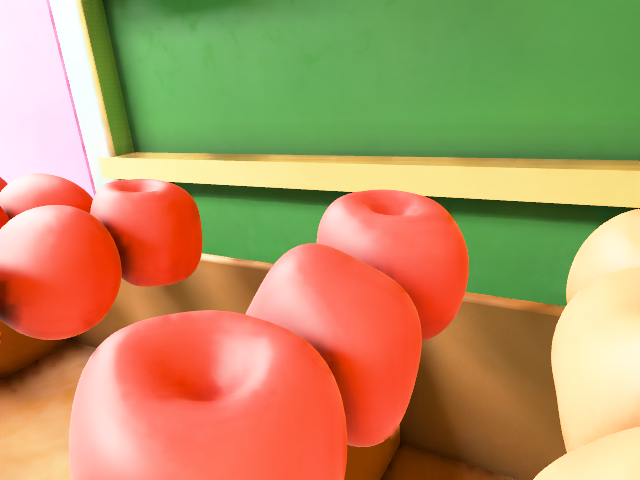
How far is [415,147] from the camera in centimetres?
51.7

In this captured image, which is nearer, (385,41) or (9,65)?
(385,41)

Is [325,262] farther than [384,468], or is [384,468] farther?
[384,468]

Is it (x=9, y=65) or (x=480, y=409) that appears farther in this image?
(x=9, y=65)

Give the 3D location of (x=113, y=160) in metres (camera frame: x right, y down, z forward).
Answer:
(-0.289, -0.111, 0.697)

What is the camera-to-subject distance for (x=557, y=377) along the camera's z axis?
7.19 inches

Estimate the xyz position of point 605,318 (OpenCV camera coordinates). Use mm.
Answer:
(96, 26, 167)

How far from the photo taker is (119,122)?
0.702m

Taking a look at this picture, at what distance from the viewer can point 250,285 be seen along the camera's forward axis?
0.502 m

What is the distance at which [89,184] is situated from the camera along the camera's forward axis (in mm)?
815

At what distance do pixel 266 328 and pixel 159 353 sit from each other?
0.117ft

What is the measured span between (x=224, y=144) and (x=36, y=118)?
1.315 feet

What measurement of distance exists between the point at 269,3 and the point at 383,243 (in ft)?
1.285

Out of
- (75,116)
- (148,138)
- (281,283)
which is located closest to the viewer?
(281,283)

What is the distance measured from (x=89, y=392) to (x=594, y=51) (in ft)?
1.464

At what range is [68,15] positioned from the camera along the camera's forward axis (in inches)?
25.37

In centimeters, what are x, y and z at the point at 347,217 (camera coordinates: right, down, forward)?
(1.5, -1.3, 28.0)

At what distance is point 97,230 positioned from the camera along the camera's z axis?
13.26 inches

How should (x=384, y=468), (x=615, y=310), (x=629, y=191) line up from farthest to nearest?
(x=384, y=468), (x=629, y=191), (x=615, y=310)

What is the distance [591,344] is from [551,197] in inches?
11.72

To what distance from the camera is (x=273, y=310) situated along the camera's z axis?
0.206m

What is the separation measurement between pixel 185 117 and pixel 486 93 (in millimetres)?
385

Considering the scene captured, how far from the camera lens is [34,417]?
55.8 centimetres
